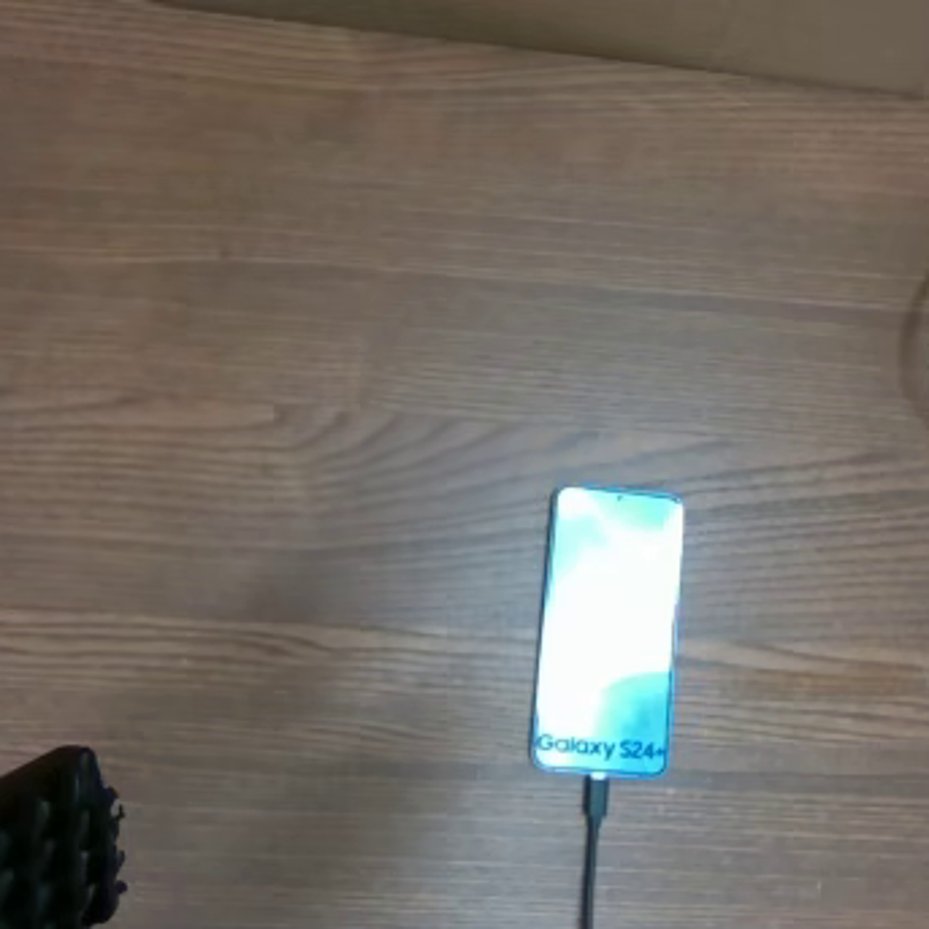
Would the phone located at (x=608, y=621) remain out ahead of the end effector after it moves 20 centimeters forward?
Yes

To grab the phone located at (x=608, y=621), do I steer left or right? Reply in plain English.
For the phone located at (x=608, y=621), it's right.

